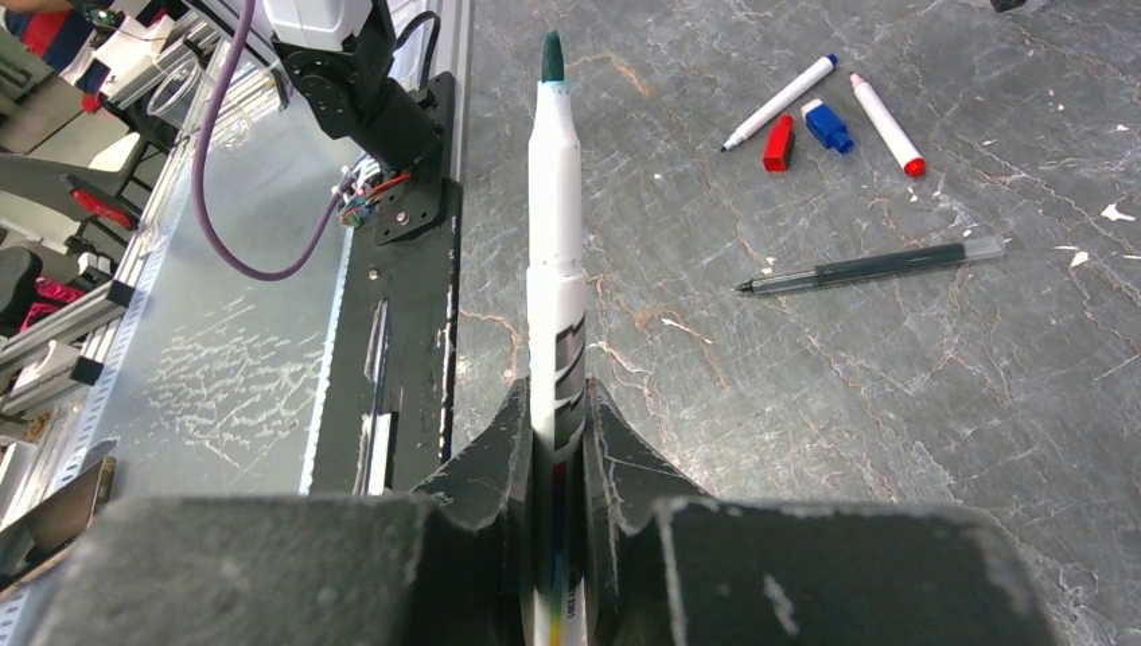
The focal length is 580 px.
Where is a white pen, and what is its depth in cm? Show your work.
Location: (821, 67)
Opposite edges: (720, 150), (835, 57)
Size in the image = √((835 - 720)² + (150 - 57)²) = 148 px
Physical size ≈ 8.5 cm
Depth = focal length × physical size / size in the image = 580 × 8.5 / 148 = 33.3 cm
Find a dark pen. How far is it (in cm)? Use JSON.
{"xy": [988, 248], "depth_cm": 25.7}
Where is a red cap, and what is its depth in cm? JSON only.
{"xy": [778, 148], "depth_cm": 33.1}
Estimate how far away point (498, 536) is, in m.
0.07
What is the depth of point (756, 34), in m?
0.40
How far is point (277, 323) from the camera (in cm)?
52.3
